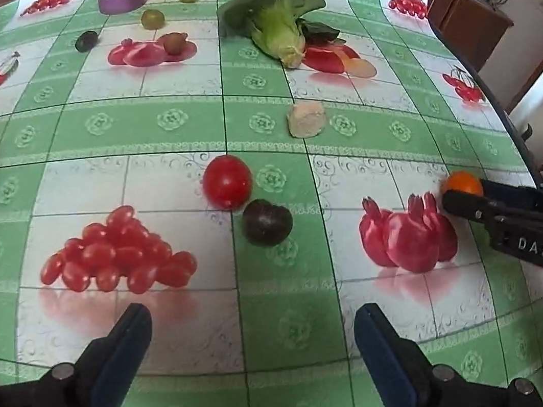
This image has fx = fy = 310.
If a wiper moved rightward across the whole photo, which would it pass later, the small orange at (x=462, y=181) or the red fruit at (x=226, y=178)? Format: JSON Answer: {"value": "the small orange"}
If I want a cropped picture showing the dark fruit at (x=266, y=222) without the small orange at (x=462, y=181), should I cut from the right or left side? Format: JSON Answer: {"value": "right"}
